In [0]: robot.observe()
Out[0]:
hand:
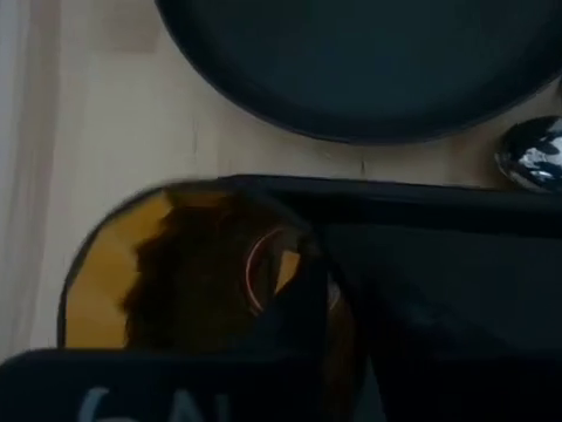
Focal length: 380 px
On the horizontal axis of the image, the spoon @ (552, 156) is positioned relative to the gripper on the right.
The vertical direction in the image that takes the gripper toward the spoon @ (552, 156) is up.
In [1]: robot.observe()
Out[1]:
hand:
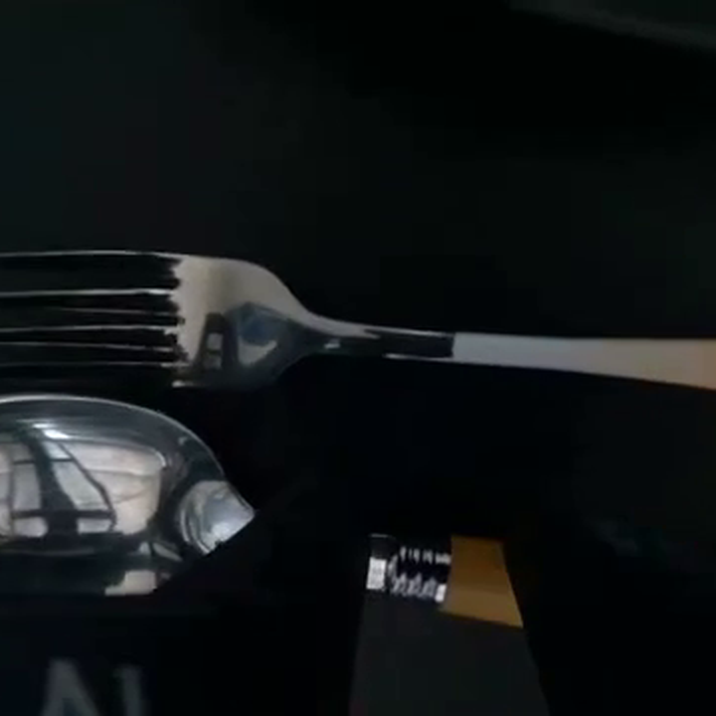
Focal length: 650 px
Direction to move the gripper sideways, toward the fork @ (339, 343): left.
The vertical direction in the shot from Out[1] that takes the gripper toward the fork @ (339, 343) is up.
